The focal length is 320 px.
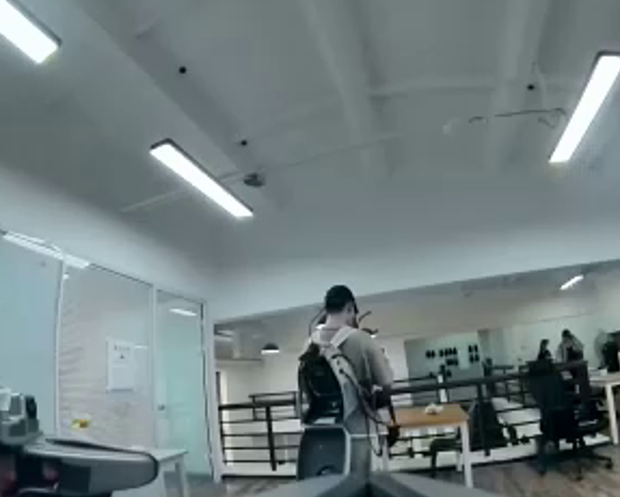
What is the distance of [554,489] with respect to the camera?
1721 millimetres

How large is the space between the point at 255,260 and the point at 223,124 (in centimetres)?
193.4

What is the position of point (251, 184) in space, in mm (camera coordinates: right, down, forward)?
(-512, -561, 2918)

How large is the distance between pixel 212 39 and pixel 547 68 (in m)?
3.031

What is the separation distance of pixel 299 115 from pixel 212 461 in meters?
4.258

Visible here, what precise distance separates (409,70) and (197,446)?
15.710 feet

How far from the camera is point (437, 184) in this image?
13.704 ft

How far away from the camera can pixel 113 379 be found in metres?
2.802

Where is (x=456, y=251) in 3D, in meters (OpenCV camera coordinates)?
(1.808, -0.001, 3.787)

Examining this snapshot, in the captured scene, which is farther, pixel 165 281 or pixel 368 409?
pixel 165 281

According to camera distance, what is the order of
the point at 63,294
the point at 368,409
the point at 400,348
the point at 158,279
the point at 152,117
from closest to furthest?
the point at 368,409 < the point at 63,294 < the point at 152,117 < the point at 158,279 < the point at 400,348

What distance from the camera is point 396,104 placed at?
3.329 metres

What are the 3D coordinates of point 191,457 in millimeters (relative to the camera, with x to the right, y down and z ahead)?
(-1527, 2424, 3382)

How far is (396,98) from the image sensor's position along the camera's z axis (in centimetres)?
324.8

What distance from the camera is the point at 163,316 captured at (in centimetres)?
371.2

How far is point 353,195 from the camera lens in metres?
4.544

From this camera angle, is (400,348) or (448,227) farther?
(400,348)

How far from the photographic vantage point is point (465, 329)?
15.319 feet

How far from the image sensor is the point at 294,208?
4.803 meters

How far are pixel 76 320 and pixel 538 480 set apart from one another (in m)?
4.410

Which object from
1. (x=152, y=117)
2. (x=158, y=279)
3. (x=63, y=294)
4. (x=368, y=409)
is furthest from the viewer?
(x=158, y=279)

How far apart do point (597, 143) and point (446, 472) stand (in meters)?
4.294

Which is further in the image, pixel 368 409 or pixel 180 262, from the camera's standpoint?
pixel 180 262
